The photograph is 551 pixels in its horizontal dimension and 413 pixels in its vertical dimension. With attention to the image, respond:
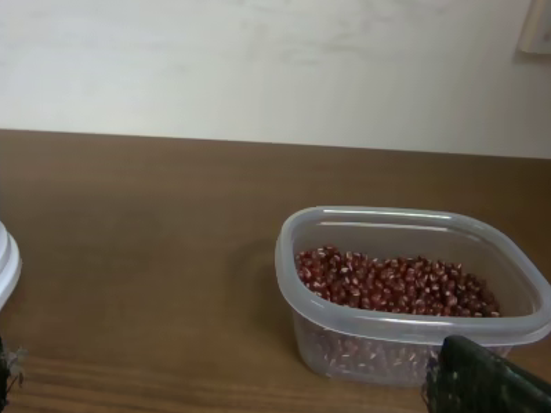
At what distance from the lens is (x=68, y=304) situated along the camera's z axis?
330 millimetres

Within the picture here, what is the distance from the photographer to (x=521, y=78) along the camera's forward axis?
59.5 centimetres

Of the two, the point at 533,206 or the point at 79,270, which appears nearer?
the point at 79,270

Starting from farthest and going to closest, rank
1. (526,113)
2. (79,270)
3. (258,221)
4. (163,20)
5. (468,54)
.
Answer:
1. (526,113)
2. (468,54)
3. (163,20)
4. (258,221)
5. (79,270)

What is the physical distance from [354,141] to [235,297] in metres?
0.347

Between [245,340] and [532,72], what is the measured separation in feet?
1.667

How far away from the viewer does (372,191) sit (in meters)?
0.533

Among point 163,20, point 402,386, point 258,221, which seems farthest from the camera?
point 163,20

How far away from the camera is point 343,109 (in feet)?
1.993

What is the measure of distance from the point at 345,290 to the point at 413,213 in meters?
0.083

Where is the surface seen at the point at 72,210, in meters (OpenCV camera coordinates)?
(-0.208, 0.004, 0.440)

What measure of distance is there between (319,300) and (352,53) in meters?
0.404

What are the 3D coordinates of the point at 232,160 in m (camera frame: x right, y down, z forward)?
(-0.056, -0.058, 0.571)

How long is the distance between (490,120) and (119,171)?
487 mm

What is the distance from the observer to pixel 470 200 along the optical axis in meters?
0.534

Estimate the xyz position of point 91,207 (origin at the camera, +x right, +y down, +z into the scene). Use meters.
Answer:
(-0.191, 0.002, 0.448)

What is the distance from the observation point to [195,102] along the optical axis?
1.945 feet

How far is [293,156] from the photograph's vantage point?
1.948 ft

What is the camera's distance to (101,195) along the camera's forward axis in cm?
46.9

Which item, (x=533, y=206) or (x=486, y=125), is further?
(x=486, y=125)

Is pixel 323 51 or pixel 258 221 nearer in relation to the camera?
pixel 258 221

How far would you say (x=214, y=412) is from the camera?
272 mm

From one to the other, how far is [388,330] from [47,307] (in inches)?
9.63
